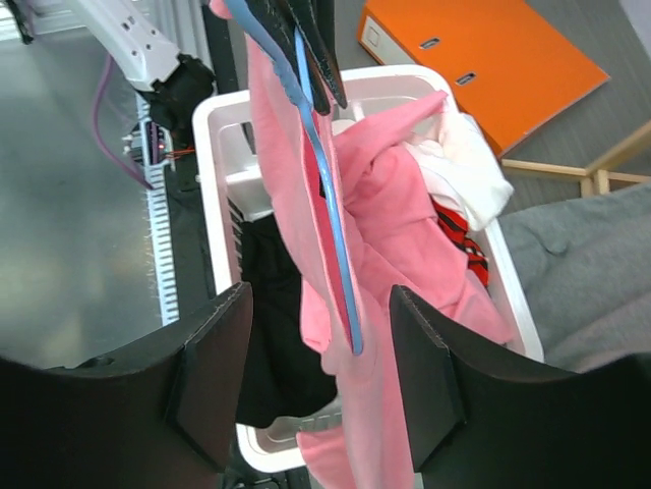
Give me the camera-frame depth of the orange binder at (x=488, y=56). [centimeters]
About 60.7 centimeters.
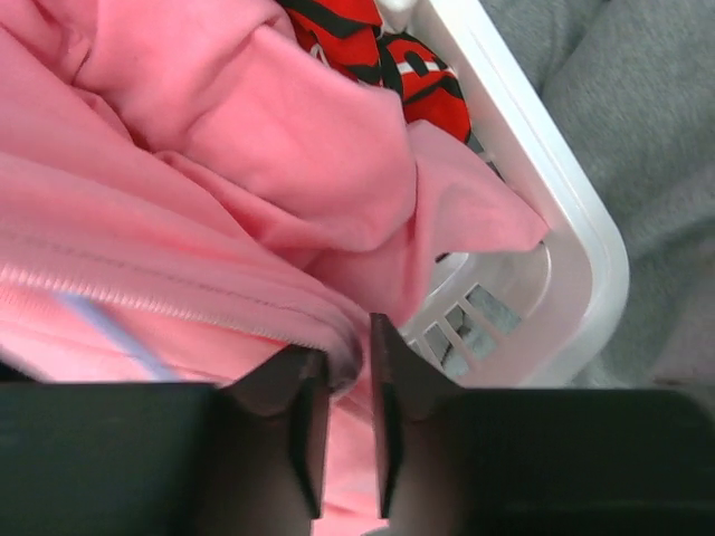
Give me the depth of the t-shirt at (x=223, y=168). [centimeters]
About 18.4 centimeters.
